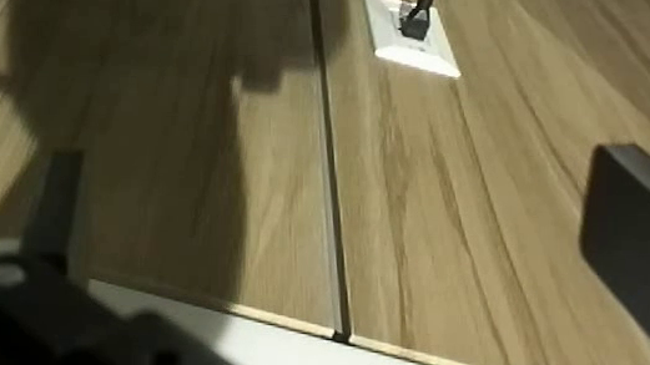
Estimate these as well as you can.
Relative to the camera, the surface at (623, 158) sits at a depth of 16.0 cm.
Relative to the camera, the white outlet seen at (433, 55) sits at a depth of 89.3 cm.
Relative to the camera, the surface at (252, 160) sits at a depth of 65.6 cm.
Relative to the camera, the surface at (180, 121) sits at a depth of 66.0 cm.
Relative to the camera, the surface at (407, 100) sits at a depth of 80.9 cm.
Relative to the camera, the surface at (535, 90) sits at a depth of 90.8 cm.
